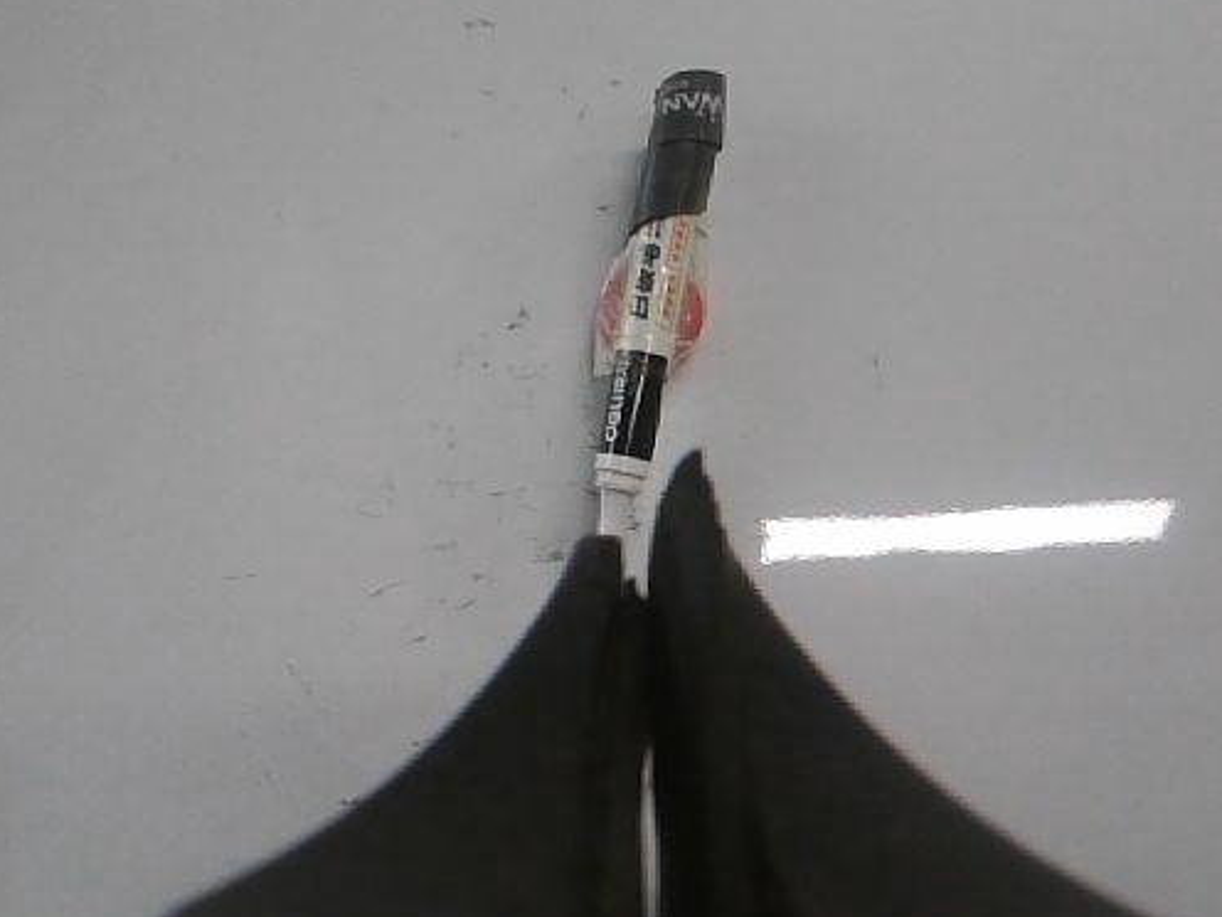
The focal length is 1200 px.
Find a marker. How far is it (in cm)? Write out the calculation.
Pixel: (651, 299)
Edge pixels: (601, 510), (711, 73)
Size in pixels = √((711 − 601)² + (510 − 73)²) = 451 px
Actual size ≈ 12.3 cm
Distance from the camera = focal length × actual size / size in pixels = 1200 × 12.3 / 451 = 32.7 cm
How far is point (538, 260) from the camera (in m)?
0.351
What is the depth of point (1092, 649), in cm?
32.4
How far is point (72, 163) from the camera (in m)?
0.358
